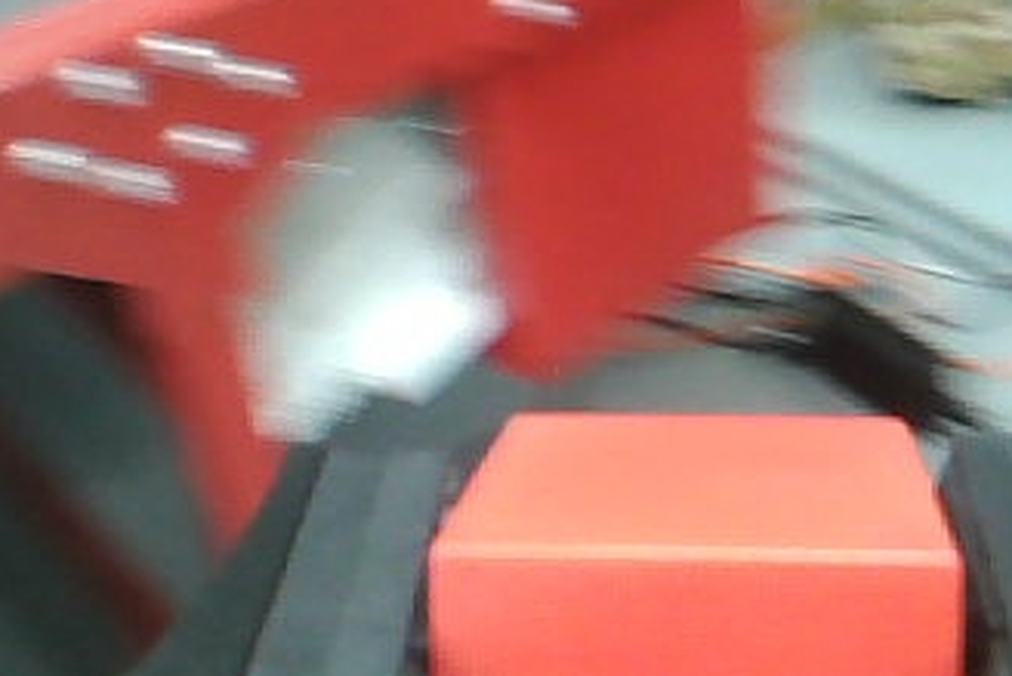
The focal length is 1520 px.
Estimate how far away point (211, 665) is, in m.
0.088
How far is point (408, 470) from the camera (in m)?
0.106
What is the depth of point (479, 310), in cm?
106.3
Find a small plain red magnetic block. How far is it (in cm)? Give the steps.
Position in the image: (698, 612)
Edges: (436, 666), (958, 666)
Size in pixels = 958 - 436 = 522 px
Physical size: about 3.3 cm
Distance = focal length * physical size / size in pixels = 1520 * 3.3 / 522 = 9.6 cm
